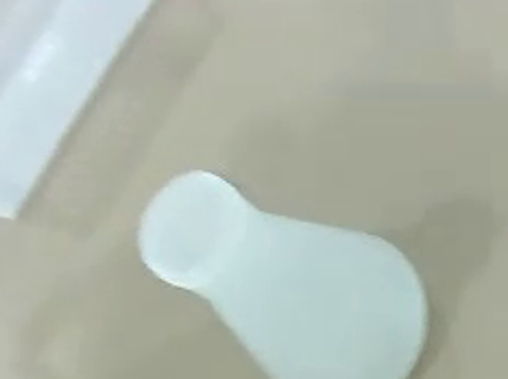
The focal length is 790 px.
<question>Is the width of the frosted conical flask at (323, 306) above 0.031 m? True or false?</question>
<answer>True</answer>
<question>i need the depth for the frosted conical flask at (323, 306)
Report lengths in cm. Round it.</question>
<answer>I'd estimate 37 cm.</answer>
